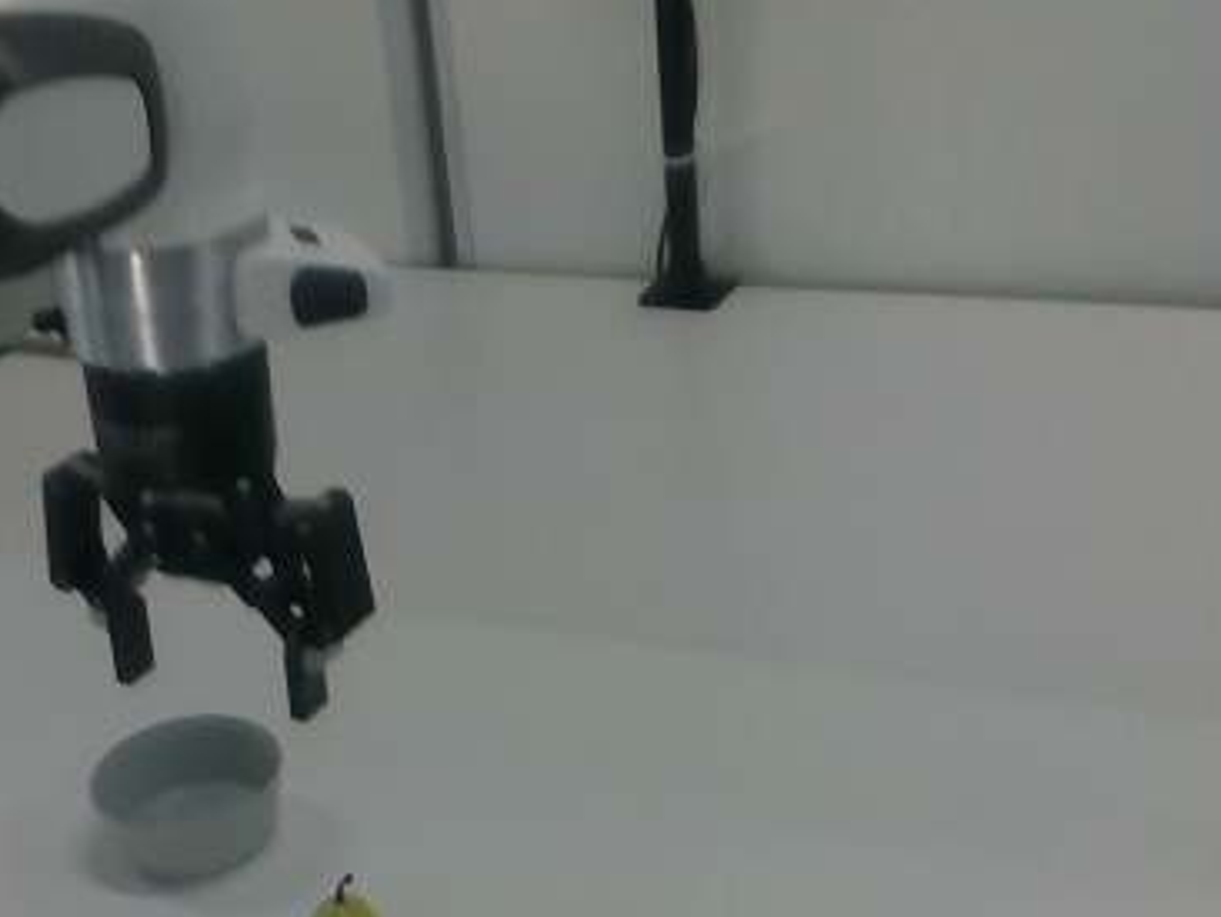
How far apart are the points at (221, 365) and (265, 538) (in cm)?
7.3
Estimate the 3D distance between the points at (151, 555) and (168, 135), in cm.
19.5
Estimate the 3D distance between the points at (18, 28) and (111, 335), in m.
0.132
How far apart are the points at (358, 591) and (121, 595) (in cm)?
11.2
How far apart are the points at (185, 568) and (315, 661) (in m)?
0.068
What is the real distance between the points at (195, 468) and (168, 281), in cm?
7.9
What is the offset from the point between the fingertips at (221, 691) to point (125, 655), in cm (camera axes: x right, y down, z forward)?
-4.3, -1.6, 0.3
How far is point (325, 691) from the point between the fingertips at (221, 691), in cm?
5.6
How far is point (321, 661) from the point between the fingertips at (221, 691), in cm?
6.0
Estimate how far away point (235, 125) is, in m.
0.753
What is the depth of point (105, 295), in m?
0.762
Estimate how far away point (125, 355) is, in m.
0.773
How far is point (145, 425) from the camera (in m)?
0.794
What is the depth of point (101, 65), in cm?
68.1
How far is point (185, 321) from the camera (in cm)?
76.6
